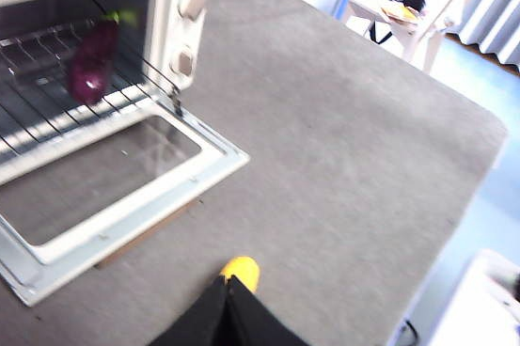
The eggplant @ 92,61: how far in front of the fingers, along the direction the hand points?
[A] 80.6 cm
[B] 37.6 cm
[B]
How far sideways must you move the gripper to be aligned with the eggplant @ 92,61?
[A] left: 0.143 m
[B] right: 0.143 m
[A]
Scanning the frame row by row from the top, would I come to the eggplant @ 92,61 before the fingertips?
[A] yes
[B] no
[A]
